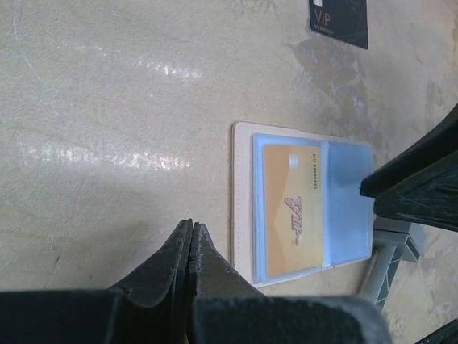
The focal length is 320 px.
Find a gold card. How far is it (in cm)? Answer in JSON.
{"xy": [291, 165], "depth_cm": 21.2}
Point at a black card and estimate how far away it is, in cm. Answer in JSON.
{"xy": [338, 16], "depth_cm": 26.2}
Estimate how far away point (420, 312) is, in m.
0.34
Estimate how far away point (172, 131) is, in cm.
17.1
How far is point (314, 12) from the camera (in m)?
0.24
